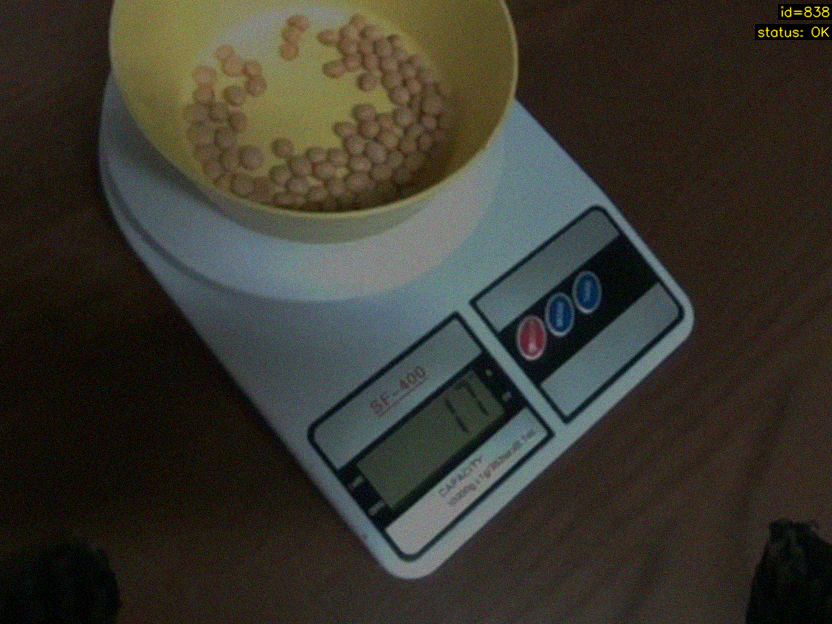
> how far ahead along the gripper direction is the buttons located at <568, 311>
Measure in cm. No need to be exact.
approximately 17cm
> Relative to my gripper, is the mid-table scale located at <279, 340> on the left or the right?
left
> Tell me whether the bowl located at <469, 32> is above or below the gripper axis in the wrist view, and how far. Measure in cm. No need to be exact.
up by 5cm
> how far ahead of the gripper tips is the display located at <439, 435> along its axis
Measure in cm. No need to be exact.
approximately 14cm
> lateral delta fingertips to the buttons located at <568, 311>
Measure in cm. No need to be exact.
right by 5cm
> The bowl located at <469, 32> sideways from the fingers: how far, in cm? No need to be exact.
right by 1cm
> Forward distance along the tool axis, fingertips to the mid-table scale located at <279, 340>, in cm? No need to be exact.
approximately 15cm
